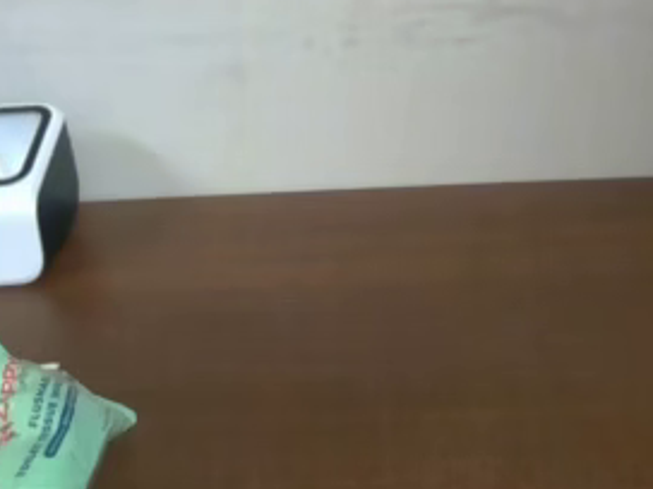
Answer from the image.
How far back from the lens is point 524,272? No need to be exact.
It's about 0.50 m away.

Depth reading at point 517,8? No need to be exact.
Approximately 0.56 m.

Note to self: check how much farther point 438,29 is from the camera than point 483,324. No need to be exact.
Roughly 0.12 m.

